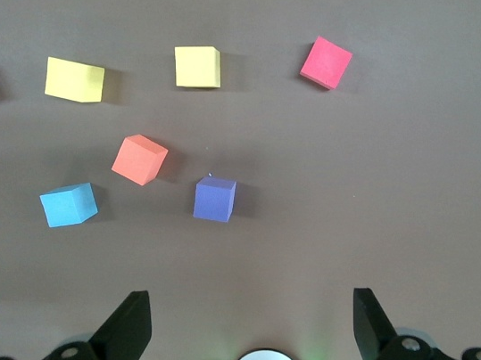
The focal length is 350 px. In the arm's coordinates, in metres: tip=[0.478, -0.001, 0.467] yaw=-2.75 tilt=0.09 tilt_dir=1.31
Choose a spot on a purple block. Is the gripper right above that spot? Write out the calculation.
Purple block: pixel (213, 198)
Where the gripper would land: (280, 154)
Offset right in the image ≈ -0.112 m
Offset up in the image ≈ -0.065 m
Image right, in the arm's axes = (cos(yaw), sin(yaw)) = (cos(-2.75), sin(-2.75)) = (-0.924, -0.382)
Image up, in the arm's axes = (-sin(yaw), cos(yaw)) = (0.382, -0.924)
Move = offset right × image right + offset up × image up = -0.112 × (-0.924, -0.382) + (-0.065) × (0.382, -0.924) = (0.079, 0.103) m
New position = tip + move = (0.478, -0.001) + (0.079, 0.103) = (0.557, 0.102) m
Length of the move = √(0.079² + 0.103²) = 0.130 m
Lined up (within 0.02 m)? 0.130 ≥ 0.02, so no
